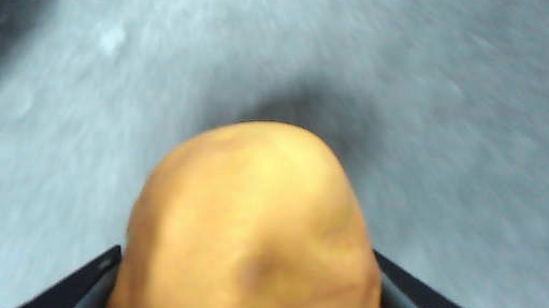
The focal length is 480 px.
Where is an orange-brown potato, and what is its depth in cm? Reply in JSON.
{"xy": [249, 274], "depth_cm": 8.2}
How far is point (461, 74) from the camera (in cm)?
14.8
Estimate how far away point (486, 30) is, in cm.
14.6
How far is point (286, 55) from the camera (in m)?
0.154
